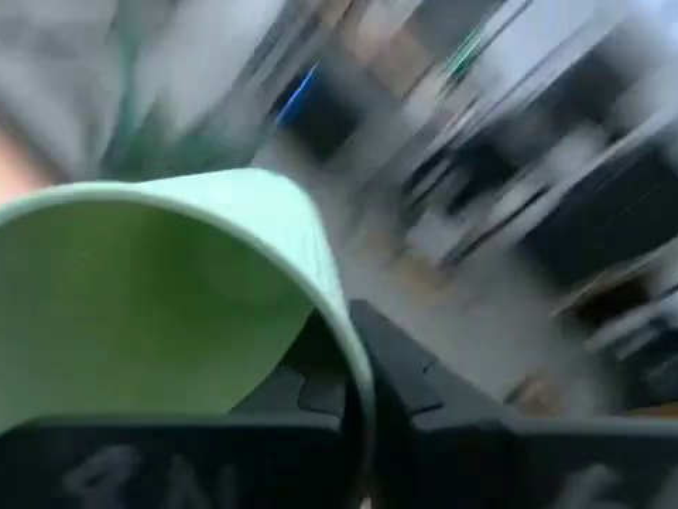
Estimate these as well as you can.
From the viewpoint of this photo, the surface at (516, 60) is 2.89 meters away.
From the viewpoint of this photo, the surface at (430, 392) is 0.07 meters away.
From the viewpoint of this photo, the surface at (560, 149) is 3.07 meters away.
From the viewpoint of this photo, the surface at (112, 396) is 0.11 meters away.
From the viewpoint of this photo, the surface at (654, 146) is 2.98 meters away.
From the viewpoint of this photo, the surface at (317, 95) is 2.77 meters away.
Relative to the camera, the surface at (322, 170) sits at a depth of 2.99 meters.
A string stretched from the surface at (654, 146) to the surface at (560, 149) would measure 0.53 meters.
